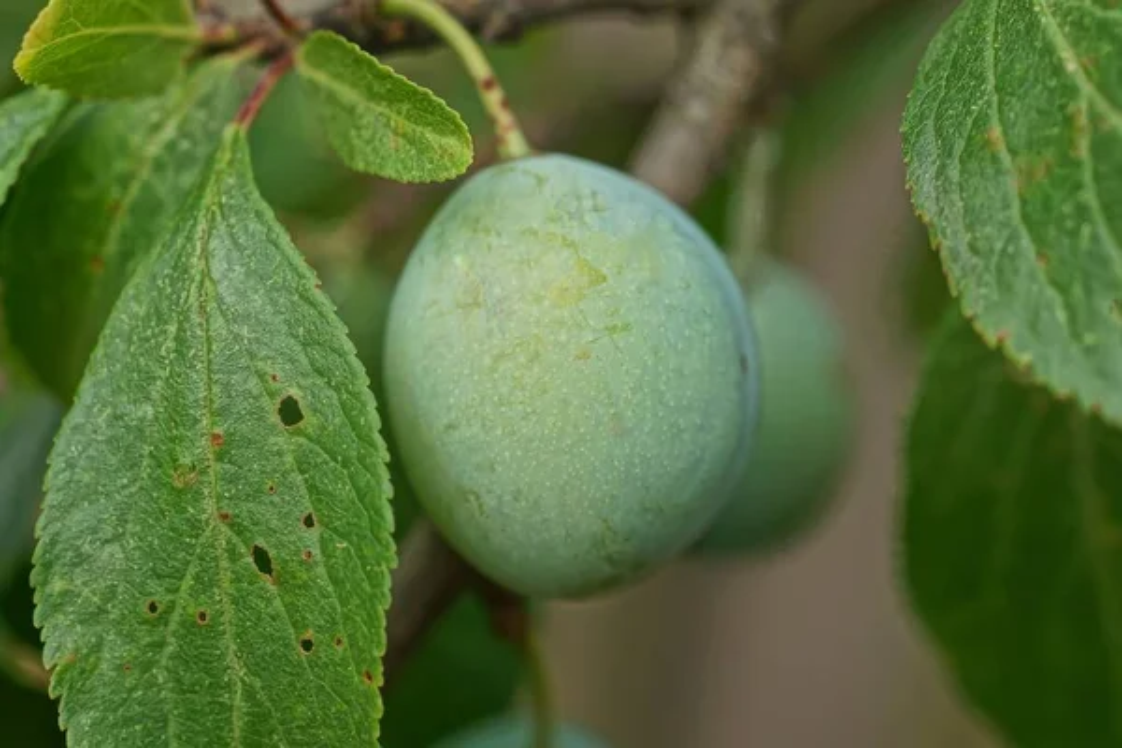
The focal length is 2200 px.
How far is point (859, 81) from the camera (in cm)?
32.4
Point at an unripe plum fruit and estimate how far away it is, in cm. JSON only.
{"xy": [569, 376], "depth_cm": 18.3}
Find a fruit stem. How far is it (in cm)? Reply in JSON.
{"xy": [754, 204], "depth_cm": 26.6}
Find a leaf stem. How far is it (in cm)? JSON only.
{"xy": [262, 90], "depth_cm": 19.7}
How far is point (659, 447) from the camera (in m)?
0.187
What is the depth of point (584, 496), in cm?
18.5
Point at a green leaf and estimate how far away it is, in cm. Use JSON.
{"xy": [382, 115], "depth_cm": 18.6}
